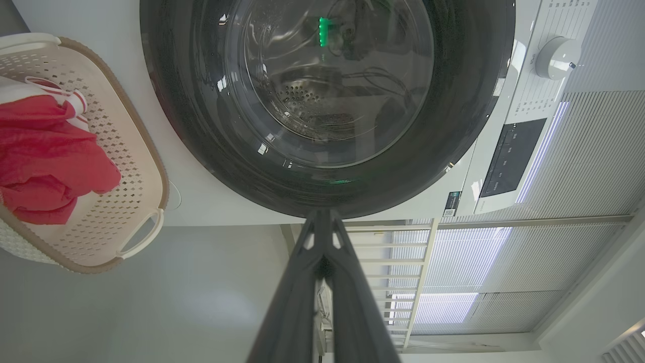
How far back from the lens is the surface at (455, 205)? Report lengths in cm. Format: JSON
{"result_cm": 47.6}
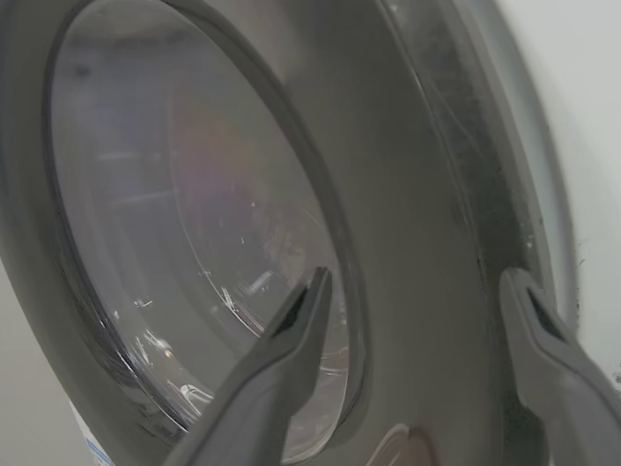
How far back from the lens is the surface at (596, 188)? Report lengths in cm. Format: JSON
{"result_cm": 13.3}
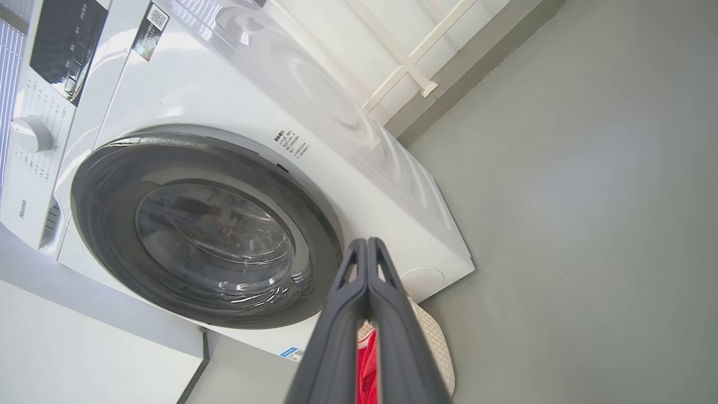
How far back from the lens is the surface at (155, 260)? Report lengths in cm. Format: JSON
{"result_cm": 55.2}
